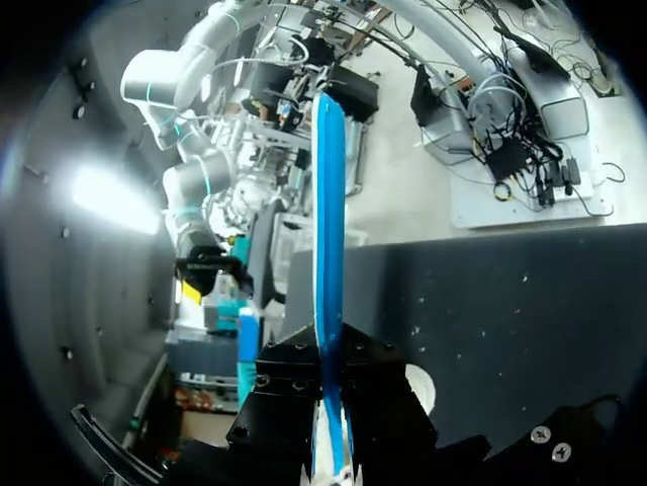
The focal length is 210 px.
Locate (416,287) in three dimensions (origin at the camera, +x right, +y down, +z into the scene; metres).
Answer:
(0.107, 0.047, 0.245)

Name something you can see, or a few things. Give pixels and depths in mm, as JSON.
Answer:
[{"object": "insole", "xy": [329, 203], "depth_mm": 72}]

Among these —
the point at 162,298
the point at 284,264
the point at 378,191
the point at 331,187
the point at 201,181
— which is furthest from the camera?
the point at 162,298

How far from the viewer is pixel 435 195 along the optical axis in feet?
3.50

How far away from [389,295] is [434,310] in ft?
0.26

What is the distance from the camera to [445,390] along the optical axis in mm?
167

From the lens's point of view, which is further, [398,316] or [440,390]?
[398,316]

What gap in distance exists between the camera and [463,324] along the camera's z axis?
175 mm

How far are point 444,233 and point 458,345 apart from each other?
94.3cm

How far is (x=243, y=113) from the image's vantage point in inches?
59.40

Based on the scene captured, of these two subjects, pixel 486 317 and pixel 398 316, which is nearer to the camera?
pixel 486 317

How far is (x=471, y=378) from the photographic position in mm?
146

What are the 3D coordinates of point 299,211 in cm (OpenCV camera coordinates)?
(-46.2, -58.9, 331.8)

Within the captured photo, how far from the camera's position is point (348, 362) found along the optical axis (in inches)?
2.98

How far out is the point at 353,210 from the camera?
188.6cm

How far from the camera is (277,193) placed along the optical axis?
12.670 feet

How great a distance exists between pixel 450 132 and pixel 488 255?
75.4 centimetres

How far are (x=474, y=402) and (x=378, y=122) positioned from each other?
2.06 m
